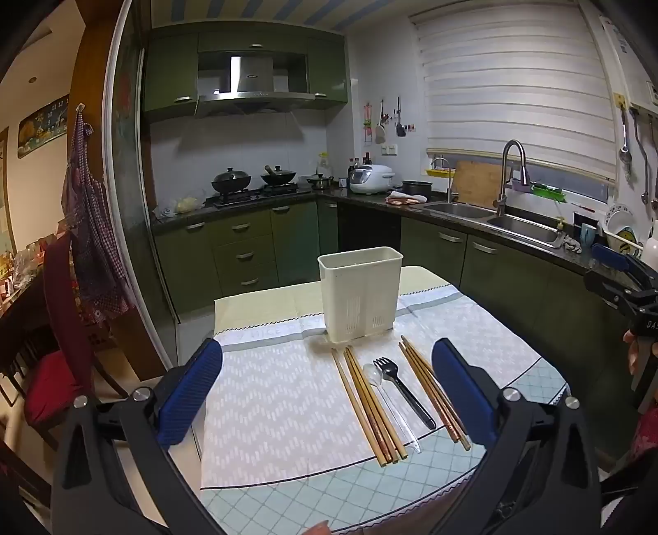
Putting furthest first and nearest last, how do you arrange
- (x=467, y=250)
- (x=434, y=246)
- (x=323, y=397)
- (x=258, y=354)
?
(x=434, y=246) > (x=467, y=250) > (x=258, y=354) > (x=323, y=397)

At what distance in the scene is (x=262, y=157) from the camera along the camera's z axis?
82.17 inches

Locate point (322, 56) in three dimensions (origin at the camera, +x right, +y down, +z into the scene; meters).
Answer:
(-0.037, -1.879, 1.619)

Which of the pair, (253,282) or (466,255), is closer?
(466,255)

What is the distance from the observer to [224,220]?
5.332 feet

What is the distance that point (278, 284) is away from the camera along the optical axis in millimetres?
2041

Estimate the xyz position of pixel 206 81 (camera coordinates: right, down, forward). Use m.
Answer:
(-1.044, -1.654, 1.555)

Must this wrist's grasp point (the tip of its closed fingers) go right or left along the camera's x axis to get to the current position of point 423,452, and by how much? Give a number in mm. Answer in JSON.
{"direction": "right", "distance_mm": 124}

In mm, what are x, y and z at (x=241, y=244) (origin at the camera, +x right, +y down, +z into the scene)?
(-615, -192, 1751)

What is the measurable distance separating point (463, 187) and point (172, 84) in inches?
83.26

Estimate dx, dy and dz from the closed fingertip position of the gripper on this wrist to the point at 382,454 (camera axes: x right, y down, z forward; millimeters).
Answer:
(70, 194, 119)

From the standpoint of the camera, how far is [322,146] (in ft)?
7.714

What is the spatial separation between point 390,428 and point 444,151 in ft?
5.682

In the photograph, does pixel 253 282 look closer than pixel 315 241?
Yes

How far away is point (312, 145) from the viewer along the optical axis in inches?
90.40

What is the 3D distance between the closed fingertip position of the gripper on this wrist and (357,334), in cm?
35.2

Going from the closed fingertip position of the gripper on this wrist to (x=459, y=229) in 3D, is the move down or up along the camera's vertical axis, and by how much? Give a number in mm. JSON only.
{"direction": "up", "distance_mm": 213}

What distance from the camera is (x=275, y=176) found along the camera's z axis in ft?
6.180

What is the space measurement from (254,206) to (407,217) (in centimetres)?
105.6

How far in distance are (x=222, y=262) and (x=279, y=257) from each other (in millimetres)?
452

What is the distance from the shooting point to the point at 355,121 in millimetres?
1957

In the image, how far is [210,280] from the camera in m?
1.724

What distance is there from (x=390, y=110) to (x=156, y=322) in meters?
2.158

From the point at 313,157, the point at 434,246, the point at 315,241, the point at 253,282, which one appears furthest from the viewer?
the point at 313,157

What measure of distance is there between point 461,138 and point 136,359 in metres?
2.421

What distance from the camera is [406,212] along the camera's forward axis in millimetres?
1200
